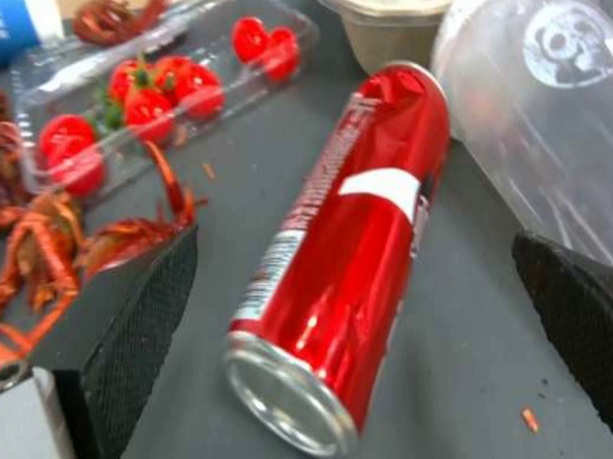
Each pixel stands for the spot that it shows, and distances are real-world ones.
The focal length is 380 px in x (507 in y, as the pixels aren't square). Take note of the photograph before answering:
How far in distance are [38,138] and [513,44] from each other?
0.920 ft

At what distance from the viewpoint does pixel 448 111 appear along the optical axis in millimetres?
196

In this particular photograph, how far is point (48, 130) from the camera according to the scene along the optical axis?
248 mm

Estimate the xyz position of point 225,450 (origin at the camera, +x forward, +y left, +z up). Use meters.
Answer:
(0.158, 0.033, -0.068)

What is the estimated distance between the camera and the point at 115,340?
0.08 metres

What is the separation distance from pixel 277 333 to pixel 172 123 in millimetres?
164

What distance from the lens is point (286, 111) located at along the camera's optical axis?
276mm

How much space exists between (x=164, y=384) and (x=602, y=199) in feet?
0.63

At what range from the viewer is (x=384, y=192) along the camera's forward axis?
6.04 inches

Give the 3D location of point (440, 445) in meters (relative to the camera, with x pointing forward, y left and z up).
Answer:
(0.148, -0.053, -0.064)

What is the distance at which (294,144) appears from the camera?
255mm

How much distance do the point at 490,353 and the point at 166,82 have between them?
234mm

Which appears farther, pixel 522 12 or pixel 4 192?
pixel 4 192

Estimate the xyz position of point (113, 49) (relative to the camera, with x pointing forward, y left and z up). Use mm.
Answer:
(337, 170, 119)

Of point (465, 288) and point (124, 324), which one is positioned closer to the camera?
point (124, 324)

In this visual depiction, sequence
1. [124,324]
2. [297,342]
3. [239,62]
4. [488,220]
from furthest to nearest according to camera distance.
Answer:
[239,62] > [488,220] > [297,342] > [124,324]

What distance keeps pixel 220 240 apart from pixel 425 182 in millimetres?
115

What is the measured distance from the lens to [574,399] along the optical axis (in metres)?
0.15

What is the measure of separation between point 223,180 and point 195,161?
0.087 ft

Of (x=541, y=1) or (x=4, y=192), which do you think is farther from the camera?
(x=4, y=192)

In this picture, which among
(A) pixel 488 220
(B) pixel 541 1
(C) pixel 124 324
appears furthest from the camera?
(A) pixel 488 220

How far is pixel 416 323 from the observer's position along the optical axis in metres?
0.18

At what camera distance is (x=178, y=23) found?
345 millimetres
